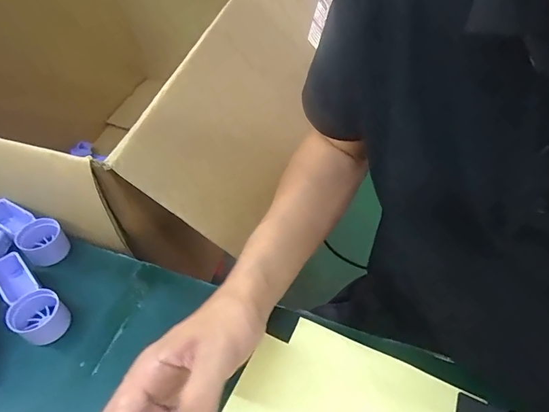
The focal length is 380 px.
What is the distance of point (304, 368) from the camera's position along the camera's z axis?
0.348 metres

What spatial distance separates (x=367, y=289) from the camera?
0.537m

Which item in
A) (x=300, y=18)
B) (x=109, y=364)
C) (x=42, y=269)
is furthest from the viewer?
(x=300, y=18)

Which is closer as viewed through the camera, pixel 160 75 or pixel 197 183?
pixel 197 183

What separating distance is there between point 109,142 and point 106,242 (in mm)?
687

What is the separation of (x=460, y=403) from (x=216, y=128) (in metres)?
0.367

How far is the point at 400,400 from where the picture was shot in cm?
32.8

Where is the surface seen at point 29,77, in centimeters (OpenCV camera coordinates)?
(-49.1, -25.9, 79.7)

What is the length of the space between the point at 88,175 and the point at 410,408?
0.348 meters

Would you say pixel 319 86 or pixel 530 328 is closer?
pixel 530 328

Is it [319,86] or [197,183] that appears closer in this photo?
[319,86]

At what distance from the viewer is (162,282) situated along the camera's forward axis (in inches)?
15.43

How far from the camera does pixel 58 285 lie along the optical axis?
1.307ft

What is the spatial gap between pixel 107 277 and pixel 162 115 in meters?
0.174

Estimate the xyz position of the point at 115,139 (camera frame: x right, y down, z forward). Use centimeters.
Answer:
(-42.4, -17.9, 104.9)

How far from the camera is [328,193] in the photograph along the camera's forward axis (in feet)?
1.331

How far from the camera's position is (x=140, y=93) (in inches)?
43.93

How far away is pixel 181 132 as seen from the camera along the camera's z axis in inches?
15.92

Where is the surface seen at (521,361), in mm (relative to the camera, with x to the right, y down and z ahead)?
(194, 122, 292)

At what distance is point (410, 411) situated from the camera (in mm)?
321

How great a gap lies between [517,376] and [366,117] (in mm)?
243

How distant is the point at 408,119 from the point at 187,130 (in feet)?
0.774

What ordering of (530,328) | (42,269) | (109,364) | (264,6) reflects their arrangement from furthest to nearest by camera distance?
(264,6) → (42,269) → (109,364) → (530,328)
